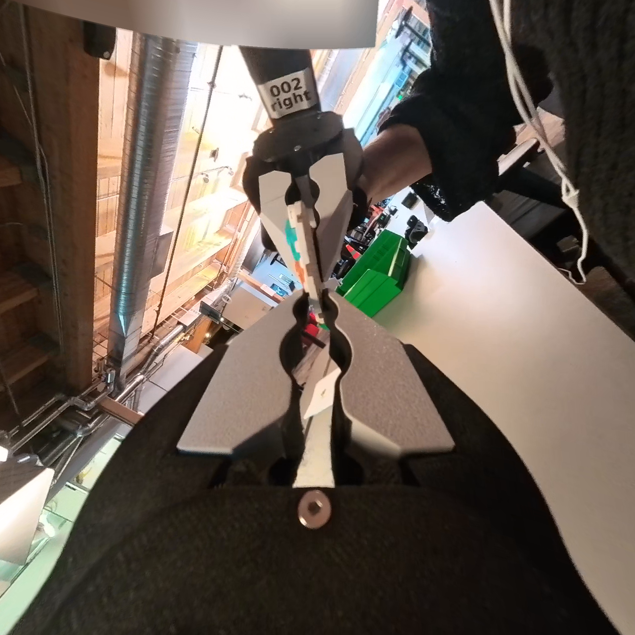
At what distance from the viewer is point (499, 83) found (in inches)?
10.66

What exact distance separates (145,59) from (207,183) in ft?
10.517

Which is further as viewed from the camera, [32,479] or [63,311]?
[63,311]

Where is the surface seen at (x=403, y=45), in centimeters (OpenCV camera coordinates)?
(137.5, -430.4, 444.5)

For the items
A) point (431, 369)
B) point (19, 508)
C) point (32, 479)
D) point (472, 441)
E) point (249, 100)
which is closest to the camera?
point (472, 441)

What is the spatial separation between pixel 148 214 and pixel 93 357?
2963 mm

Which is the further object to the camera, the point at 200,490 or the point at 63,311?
the point at 63,311

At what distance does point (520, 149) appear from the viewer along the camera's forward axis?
792 mm

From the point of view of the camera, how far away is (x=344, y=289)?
0.969 m

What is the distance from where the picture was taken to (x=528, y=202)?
975mm

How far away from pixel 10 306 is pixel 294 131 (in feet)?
12.535

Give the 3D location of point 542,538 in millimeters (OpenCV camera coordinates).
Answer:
(41, 40, 50)

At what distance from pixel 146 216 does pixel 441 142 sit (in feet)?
10.537

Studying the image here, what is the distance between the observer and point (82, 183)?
7.507 feet

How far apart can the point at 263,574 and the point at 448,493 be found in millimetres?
38

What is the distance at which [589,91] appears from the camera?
0.130 meters

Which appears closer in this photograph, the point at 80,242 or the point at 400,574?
the point at 400,574

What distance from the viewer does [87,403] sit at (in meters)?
4.166

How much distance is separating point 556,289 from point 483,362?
0.101 m

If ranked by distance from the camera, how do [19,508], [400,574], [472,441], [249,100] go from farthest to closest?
[249,100] > [19,508] > [472,441] > [400,574]

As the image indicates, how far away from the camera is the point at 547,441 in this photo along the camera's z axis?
20.5 cm

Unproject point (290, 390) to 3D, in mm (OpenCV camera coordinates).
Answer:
(-7, 21, 78)

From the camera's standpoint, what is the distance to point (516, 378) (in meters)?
0.261
